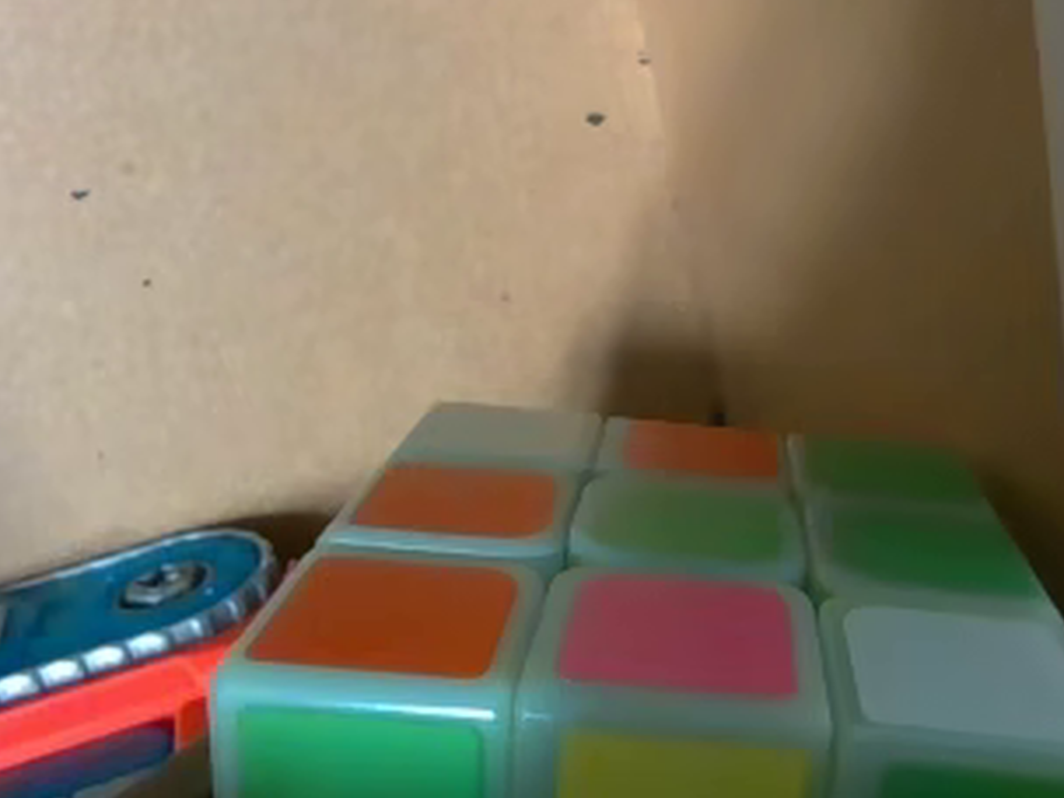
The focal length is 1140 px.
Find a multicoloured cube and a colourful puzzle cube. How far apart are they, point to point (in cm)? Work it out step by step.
Multicoloured cube: at (365, 680), depth ≈ 6.4 cm
Colourful puzzle cube: at (670, 687), depth ≈ 6.5 cm
Offset in the image plane ≈ 1.7 cm
Depth offset = 6.5 − 6.4 = 0.1 cm
Total distance = √(offset in the image plane² + depth offset²) = √(1.7² + 0.1²) = 1.7 cm
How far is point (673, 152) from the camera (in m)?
0.172
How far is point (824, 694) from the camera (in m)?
0.066
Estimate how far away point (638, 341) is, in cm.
18.1
